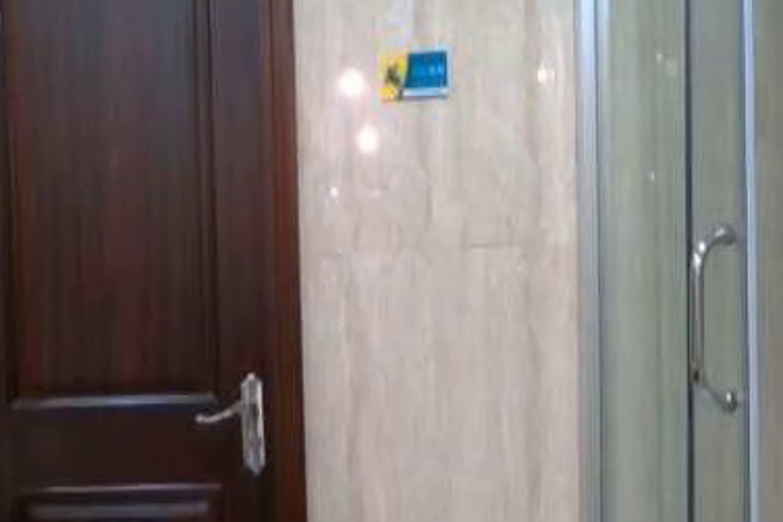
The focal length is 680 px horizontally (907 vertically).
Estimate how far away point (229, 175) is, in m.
1.392
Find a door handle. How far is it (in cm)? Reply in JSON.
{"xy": [723, 238], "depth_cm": 80.1}
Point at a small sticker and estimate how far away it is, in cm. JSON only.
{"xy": [410, 73], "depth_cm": 126.9}
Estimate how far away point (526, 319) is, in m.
1.275
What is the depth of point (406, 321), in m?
1.285
